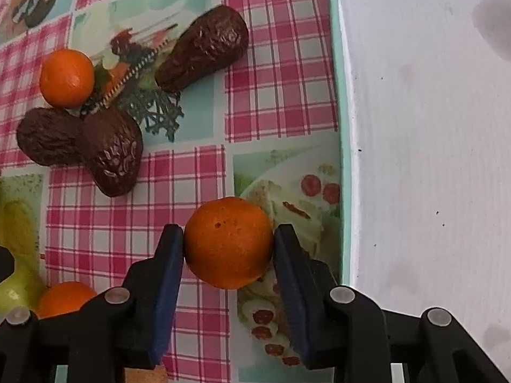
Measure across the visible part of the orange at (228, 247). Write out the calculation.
True size ≈ 3.5 cm
Edge pixels: (228, 197), (228, 289)
Size in pixels = 289 − 197 = 92 px
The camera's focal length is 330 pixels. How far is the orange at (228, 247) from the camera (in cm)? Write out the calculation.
Distance from the camera = focal length × true size ÷ size in pixels = 330 × 3.5 ÷ 92 = 12.6 cm
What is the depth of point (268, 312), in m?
0.137
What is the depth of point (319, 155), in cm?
14.9
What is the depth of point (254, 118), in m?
0.164
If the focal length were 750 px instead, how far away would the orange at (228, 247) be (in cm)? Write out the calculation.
Distance from the camera = focal length × true size ÷ size in pixels = 750 × 3.5 ÷ 92 = 28.5 cm
